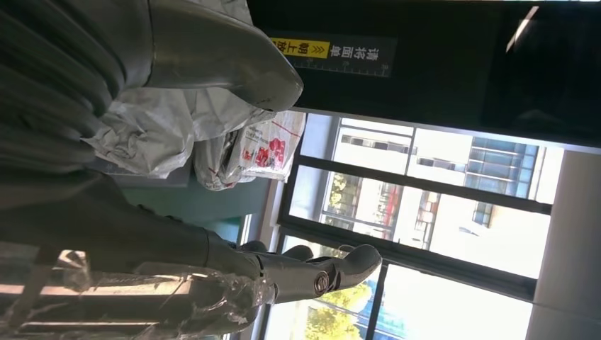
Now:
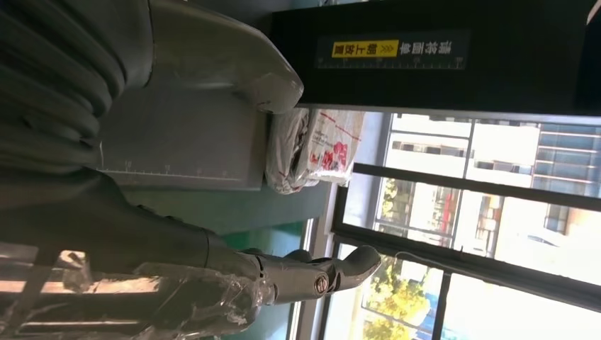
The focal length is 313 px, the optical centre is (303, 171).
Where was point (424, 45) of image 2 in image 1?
[353, 50]
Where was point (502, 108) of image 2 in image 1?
[423, 119]
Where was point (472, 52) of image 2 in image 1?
[397, 61]
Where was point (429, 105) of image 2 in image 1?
[357, 111]
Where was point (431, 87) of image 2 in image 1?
[358, 92]
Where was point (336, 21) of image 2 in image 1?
[269, 15]
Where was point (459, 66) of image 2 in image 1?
[385, 73]
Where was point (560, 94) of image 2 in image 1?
[471, 109]
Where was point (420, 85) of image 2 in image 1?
[348, 89]
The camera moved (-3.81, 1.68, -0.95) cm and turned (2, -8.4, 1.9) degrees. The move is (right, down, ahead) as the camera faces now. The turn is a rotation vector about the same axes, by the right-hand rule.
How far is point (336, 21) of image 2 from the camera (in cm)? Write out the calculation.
Match in image 1: (269, 15)
Lens distortion: small
With the camera's turn undone = (269, 15) rotated by (-2, 8.4, -1.9) degrees = (310, 30)
Parallax in x = 310 - 336 = -26 px
Pixels from centre = 310 - 303 = 7 px
Depth = (focal length × move right - pixels from centre × move ahead) / parallax = (313 × (-3.81) - 7 × (-0.95)) / (-26) = (-1192.53 - (-6.65)) / (-26) = -1185.88 / (-26) = 45.6 cm
